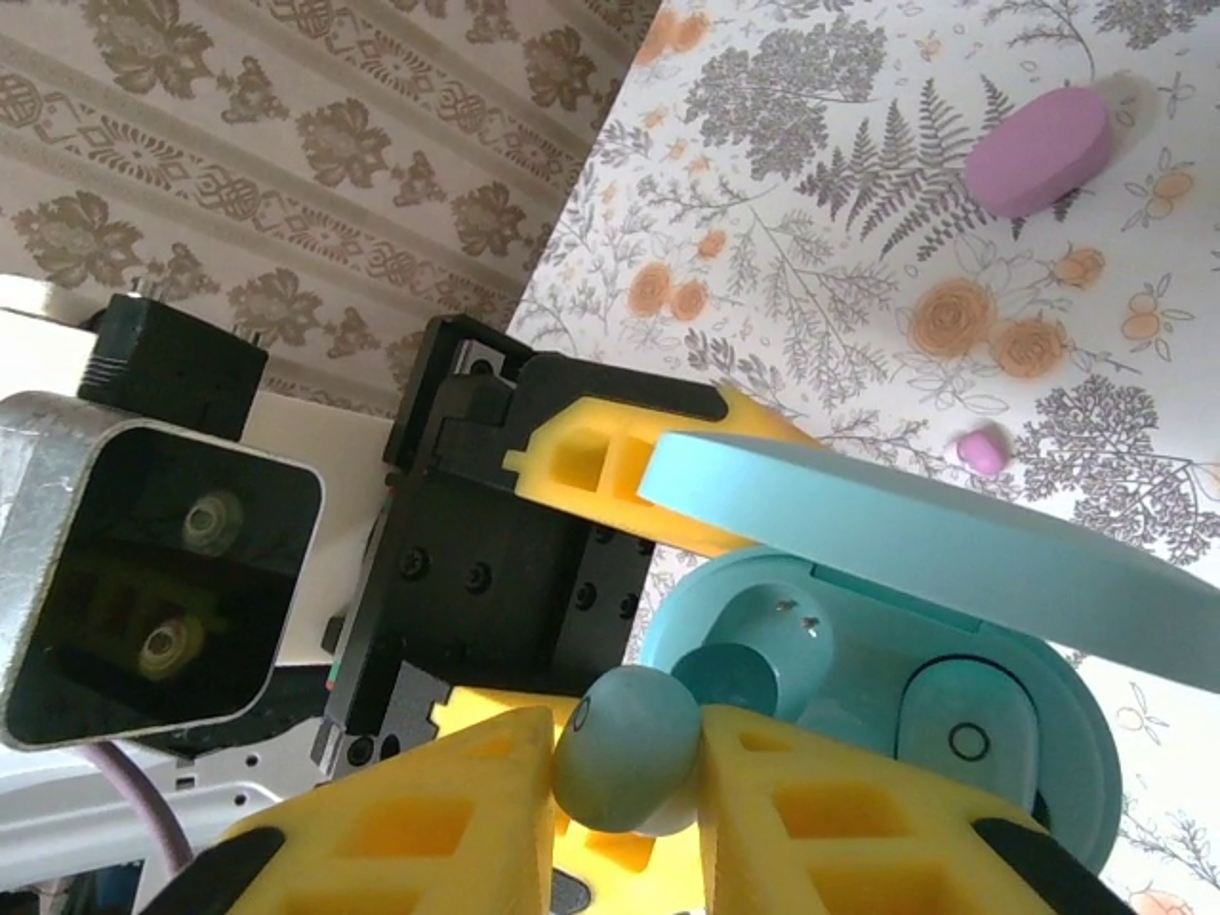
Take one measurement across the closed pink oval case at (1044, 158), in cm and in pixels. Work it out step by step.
True size ≈ 4.4 cm
Edges: (1015, 113), (1067, 193)
Apparent size = √((1067 - 1015)² + (193 - 113)²) = 95 px
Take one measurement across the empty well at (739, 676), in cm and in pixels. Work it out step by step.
True size ≈ 1.4 cm
Edges: (676, 666), (775, 683)
Apparent size = √((775 - 676)² + (683 - 666)²) = 100 px
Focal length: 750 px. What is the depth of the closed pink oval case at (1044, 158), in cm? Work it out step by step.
Distance from the camera = focal length × true size / apparent size = 750 × 4.4 / 95 = 34.7 cm
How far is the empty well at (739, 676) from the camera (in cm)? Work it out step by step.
Distance from the camera = focal length × true size / apparent size = 750 × 1.4 / 100 = 10.5 cm
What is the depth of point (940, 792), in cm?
6.7
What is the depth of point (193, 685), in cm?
10.6
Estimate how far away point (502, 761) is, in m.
0.08
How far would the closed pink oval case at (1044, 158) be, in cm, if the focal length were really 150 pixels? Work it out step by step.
Distance from the camera = focal length × true size / apparent size = 150 × 4.4 / 95 = 6.9 cm
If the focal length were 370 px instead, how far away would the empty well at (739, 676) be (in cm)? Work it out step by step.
Distance from the camera = focal length × true size / apparent size = 370 × 1.4 / 100 = 5.2 cm
